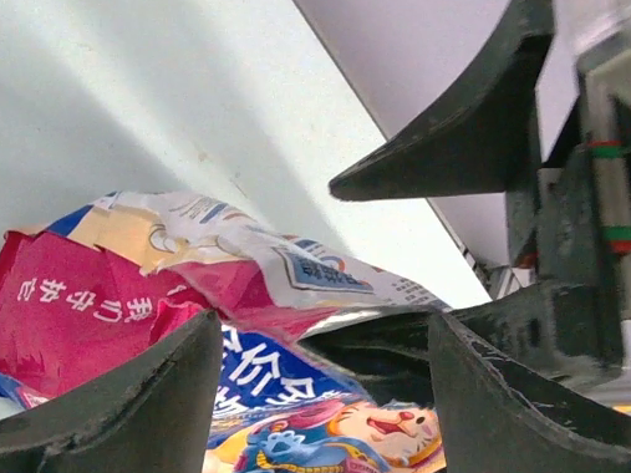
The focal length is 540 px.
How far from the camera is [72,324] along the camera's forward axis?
0.991 feet

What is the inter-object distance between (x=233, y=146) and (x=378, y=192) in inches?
12.51

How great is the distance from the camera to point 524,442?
0.074m

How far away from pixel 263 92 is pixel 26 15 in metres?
0.229

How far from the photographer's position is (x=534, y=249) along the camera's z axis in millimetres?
197

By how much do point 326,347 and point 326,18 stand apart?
614mm

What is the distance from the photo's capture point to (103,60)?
0.462m

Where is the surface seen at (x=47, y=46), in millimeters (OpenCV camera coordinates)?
(-210, -149, 431)

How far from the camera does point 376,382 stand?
0.648ft

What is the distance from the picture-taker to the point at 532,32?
156mm

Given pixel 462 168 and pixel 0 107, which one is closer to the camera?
pixel 462 168

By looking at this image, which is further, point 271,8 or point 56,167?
point 271,8

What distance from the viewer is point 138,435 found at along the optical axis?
8.4 centimetres

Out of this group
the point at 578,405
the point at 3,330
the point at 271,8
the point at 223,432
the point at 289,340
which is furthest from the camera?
the point at 271,8

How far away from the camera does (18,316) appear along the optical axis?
12.43 inches

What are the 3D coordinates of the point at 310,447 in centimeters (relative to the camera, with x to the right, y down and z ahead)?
(-0.3, 13.0, 32.4)

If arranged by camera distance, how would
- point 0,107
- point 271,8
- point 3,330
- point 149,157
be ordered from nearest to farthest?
point 3,330 < point 0,107 < point 149,157 < point 271,8

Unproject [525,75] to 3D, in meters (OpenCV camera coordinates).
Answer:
(0.067, -0.051, 0.169)

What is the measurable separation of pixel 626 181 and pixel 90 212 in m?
0.311

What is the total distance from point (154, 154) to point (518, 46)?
0.371 meters

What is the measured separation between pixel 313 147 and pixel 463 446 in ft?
1.724

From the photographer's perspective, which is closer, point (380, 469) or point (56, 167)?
point (380, 469)

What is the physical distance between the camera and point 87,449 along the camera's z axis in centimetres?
6.6
